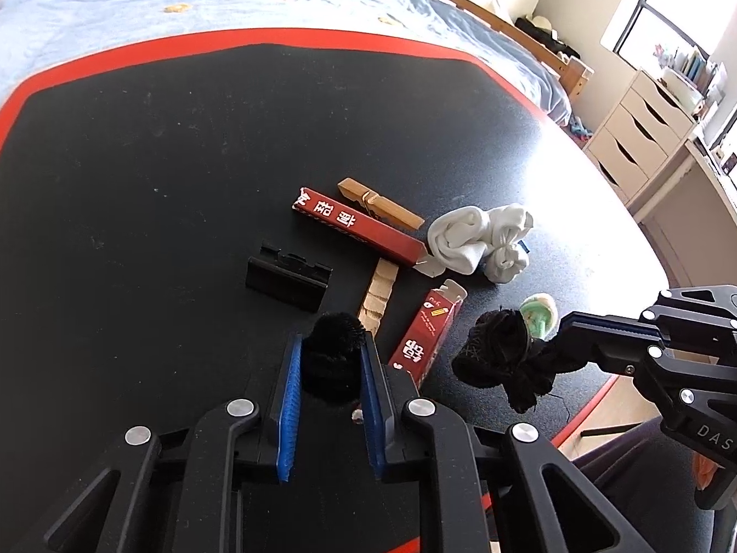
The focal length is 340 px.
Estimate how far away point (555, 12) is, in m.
1.323
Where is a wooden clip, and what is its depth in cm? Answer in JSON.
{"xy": [380, 204], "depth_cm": 20.4}
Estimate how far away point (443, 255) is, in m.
0.186
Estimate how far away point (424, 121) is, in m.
0.295
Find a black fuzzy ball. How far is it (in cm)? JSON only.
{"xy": [334, 349], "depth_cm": 11.3}
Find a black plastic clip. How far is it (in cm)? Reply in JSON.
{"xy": [287, 276], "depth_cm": 15.9}
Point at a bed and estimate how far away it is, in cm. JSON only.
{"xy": [160, 16], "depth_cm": 51.8}
